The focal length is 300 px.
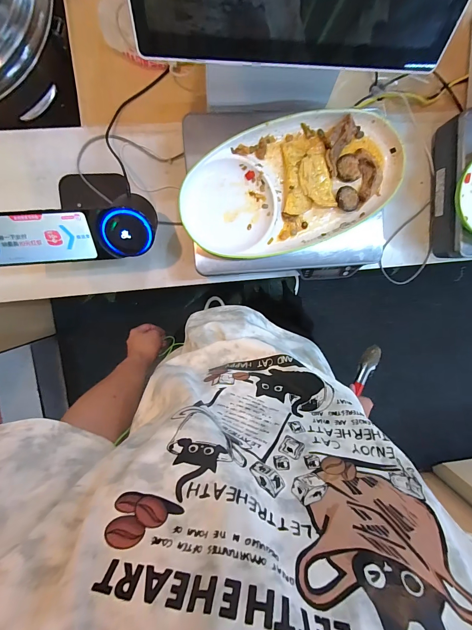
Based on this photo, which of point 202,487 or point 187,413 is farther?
point 187,413

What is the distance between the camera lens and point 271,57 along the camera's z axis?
0.686 metres

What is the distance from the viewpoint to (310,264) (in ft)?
1.732

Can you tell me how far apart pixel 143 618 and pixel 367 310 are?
4.961 feet

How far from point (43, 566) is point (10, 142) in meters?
0.638

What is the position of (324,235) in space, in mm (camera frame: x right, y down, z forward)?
(149, -134, 498)

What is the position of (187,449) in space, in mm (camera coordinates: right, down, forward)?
(-36, 101, 222)

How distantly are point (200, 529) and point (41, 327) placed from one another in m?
1.083

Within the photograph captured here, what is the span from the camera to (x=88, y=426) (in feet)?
1.168

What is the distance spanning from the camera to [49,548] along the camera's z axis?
17.3 cm

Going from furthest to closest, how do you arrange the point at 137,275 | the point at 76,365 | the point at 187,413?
the point at 76,365 > the point at 137,275 > the point at 187,413

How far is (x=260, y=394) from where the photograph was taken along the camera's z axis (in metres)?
0.326

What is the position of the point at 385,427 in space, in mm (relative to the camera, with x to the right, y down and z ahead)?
(731, 553, 1434)

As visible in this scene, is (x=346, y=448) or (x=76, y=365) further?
(x=76, y=365)

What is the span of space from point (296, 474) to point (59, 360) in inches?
44.82

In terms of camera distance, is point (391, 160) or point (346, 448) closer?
point (346, 448)

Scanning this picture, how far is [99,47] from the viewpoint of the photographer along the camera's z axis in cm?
52.1

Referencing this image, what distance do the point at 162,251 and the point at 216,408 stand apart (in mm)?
380

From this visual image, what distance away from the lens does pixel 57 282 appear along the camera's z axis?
0.577m

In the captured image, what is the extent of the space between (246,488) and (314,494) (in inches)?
2.14

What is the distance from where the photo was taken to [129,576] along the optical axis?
0.155 m

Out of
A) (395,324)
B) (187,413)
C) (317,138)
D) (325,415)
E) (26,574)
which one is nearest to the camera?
(26,574)

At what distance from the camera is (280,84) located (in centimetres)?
51.6
